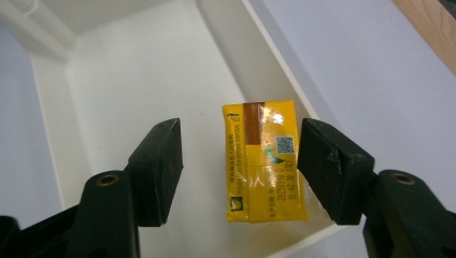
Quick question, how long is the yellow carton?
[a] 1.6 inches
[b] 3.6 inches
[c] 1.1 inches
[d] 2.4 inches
[d] 2.4 inches
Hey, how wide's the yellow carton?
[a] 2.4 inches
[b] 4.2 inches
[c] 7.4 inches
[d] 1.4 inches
[d] 1.4 inches
